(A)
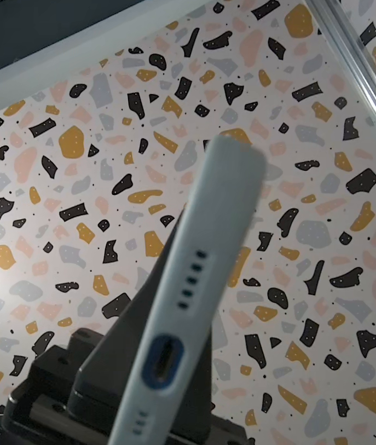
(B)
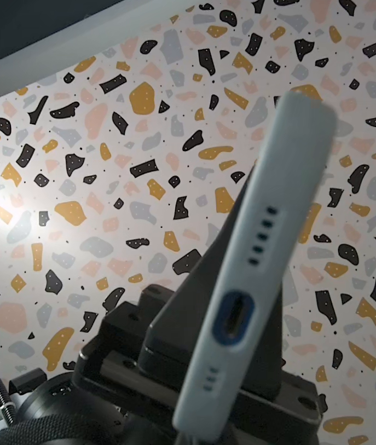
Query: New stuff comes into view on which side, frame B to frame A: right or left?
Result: Right.
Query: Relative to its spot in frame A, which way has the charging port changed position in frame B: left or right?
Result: Right.
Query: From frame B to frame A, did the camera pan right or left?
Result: Right.
